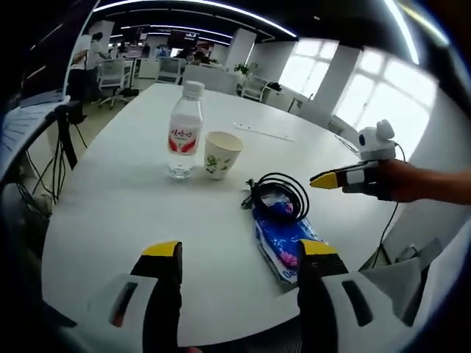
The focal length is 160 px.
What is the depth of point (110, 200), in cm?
18.8
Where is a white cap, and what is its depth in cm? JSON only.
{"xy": [193, 88], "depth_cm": 18.7}
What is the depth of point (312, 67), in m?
2.827
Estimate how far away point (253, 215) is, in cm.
27.3
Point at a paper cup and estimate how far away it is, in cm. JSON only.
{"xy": [223, 150], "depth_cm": 26.3}
